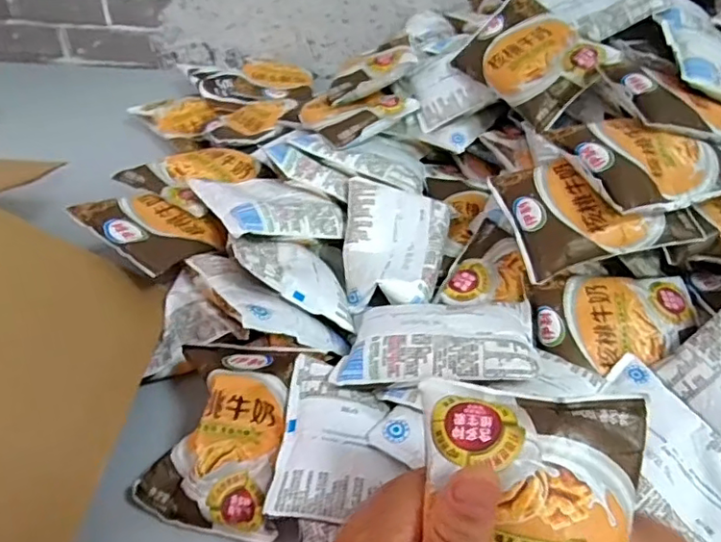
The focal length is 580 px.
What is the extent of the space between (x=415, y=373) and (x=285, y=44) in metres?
0.58

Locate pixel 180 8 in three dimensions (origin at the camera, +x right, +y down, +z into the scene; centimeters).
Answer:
(-22.7, -33.5, 75.6)

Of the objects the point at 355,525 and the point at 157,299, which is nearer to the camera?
the point at 355,525

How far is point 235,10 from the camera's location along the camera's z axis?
750 mm

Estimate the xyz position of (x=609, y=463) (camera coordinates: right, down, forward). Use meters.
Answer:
(0.102, 0.078, 0.226)

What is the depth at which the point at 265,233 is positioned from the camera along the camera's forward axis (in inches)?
16.99

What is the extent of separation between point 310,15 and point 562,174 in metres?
0.48

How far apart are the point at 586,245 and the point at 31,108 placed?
728 millimetres

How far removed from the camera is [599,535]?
0.716ft

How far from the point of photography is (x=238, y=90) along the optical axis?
27.59 inches

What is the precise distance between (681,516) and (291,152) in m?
0.39

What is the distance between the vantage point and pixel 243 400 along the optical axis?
1.176 feet

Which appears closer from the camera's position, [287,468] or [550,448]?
[550,448]

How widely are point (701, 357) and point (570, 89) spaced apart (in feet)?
0.80

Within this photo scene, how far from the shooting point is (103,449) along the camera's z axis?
35.0cm

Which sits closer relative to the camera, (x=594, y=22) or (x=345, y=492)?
(x=345, y=492)

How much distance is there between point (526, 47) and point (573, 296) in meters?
0.23

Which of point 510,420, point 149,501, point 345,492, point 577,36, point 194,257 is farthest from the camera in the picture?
point 577,36

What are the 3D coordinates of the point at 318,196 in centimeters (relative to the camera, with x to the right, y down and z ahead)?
(-3.4, -6.3, 49.3)

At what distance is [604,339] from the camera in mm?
389

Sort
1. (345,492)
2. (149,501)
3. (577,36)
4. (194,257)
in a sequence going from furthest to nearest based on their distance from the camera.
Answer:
(577,36), (194,257), (149,501), (345,492)

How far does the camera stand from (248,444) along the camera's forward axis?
357mm

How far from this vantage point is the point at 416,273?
17.12 inches
